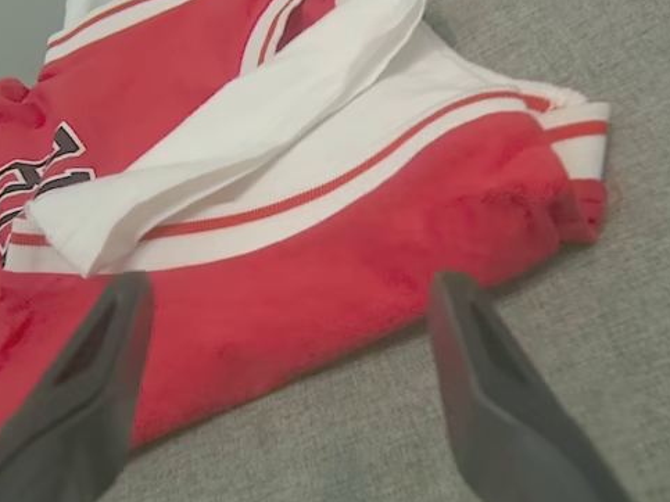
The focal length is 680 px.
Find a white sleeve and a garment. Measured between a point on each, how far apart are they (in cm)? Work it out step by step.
White sleeve: at (96, 215), depth ≈ 18.9 cm
Garment: at (257, 146), depth ≈ 18.8 cm
Gap across the image ≈ 4.8 cm
Depth gap = 18.9 − 18.8 = 0.1 cm
Distance = √(gap across the image² + depth gap²) = √(4.8² + 0.1²) = 4.8 cm
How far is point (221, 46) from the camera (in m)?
0.258
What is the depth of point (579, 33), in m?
0.176
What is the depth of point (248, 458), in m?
0.160
